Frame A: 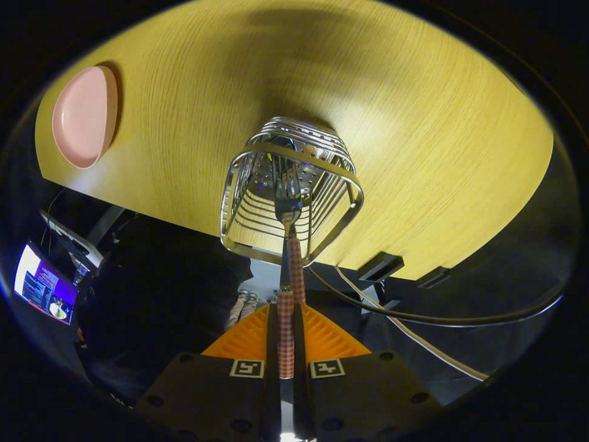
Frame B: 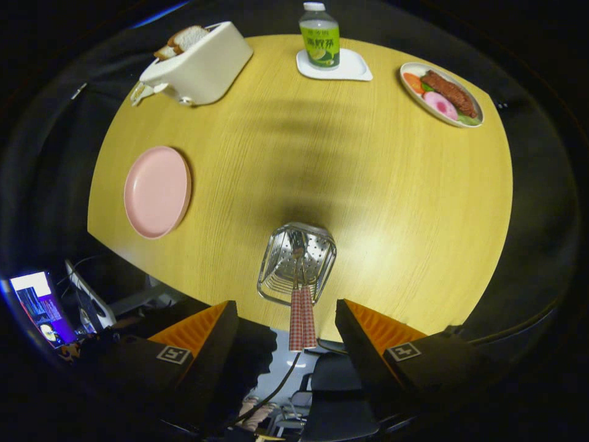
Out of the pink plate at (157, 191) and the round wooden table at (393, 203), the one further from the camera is the pink plate.
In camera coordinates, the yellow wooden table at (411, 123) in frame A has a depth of 5.6 inches.
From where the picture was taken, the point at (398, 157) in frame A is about 6.9 inches away.
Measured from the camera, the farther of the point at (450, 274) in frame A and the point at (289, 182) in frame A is the point at (450, 274) in frame A.
